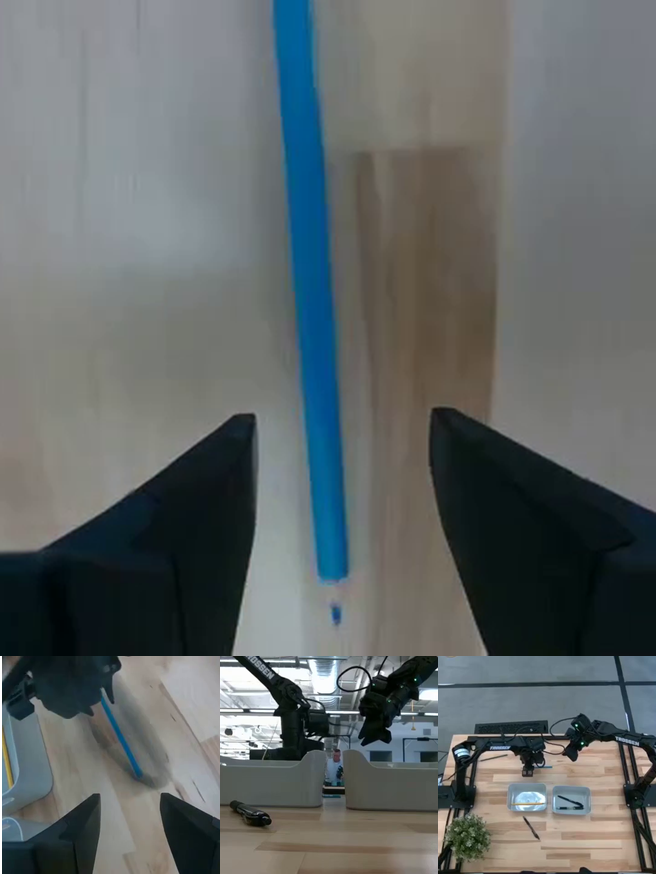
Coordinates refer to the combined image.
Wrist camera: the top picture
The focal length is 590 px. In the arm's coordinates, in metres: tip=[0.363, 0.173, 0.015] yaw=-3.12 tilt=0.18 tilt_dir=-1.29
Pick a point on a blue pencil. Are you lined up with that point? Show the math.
Blue pencil: pixel (305, 290)
Where the gripper would land: (338, 408)
Error right in the image ≈ -0.006 m
Error up in the image ≈ 0.025 m
Image right, in the arm's axes = (cos(yaw), sin(yaw)) = (cos(-3.12), sin(-3.12)) = (-1.000, -0.022)
Image up, in the arm's axes = (-sin(yaw), cos(yaw)) = (0.022, -1.000)
Move = error right × image right + error up × image up = -0.006 × (-1.000, -0.022) + 0.025 × (0.022, -1.000) = (0.007, -0.025) m
New position = tip + move = (0.363, 0.173) + (0.007, -0.025) = (0.370, 0.148) m
Length of the move = √(0.007² + (-0.025)²) = 0.026 m
Lined up (within 0.02 m)? 0.026 ≥ 0.02, so no
